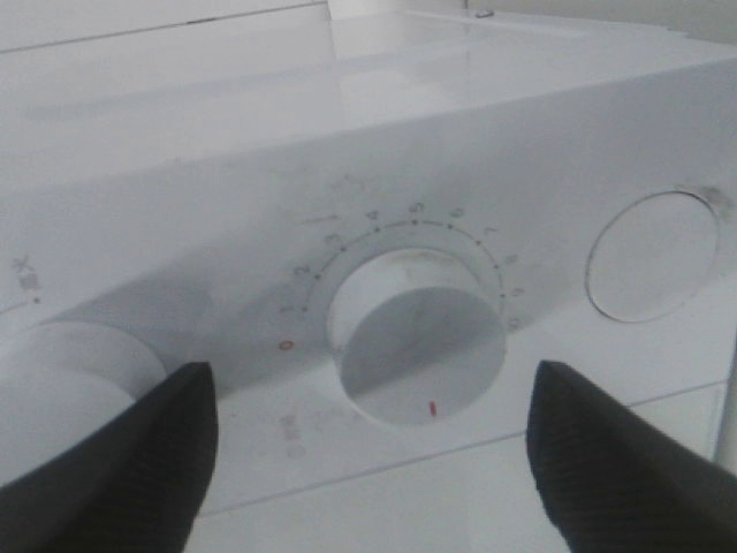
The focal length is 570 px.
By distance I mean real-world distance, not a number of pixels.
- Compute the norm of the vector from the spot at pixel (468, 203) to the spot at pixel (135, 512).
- 3.4 inches
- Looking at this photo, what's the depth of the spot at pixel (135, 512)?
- 3.3 inches
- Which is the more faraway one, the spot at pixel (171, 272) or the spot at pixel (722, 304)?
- the spot at pixel (722, 304)
